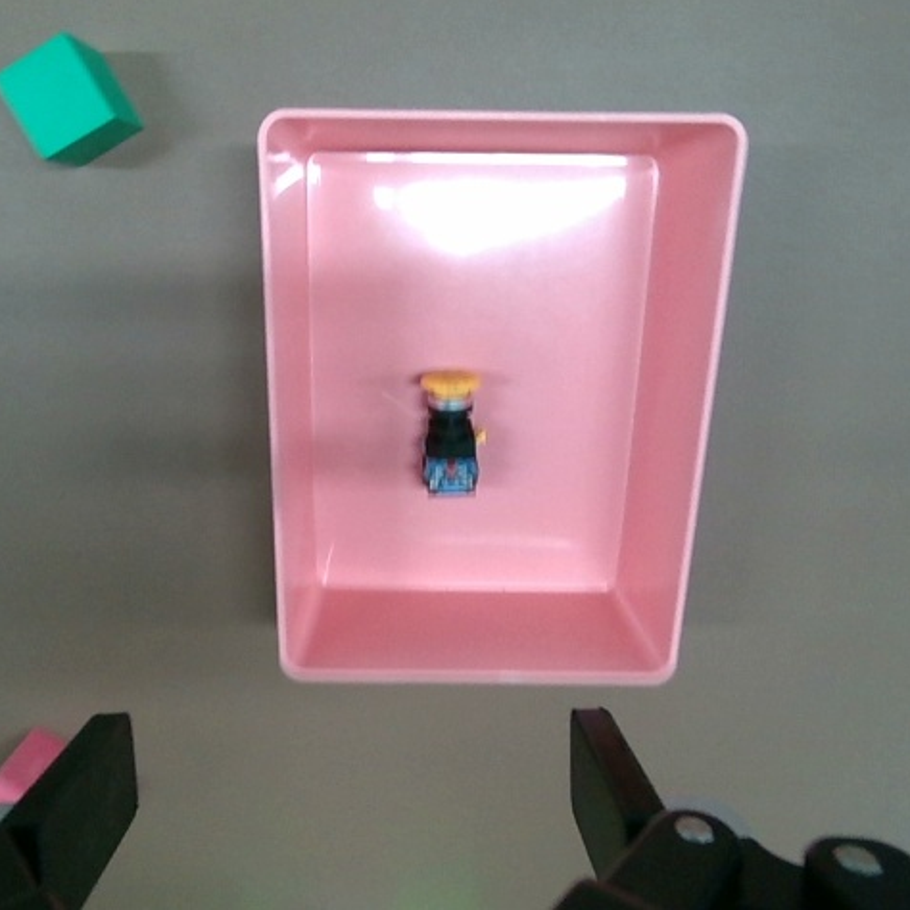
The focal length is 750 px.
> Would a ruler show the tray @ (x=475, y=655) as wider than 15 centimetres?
yes
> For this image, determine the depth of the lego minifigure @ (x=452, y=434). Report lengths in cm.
approx. 48.3 centimetres
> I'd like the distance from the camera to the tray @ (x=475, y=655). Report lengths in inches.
approx. 18.7 inches
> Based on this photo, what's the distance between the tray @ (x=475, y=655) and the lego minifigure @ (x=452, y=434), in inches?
approx. 5.6 inches
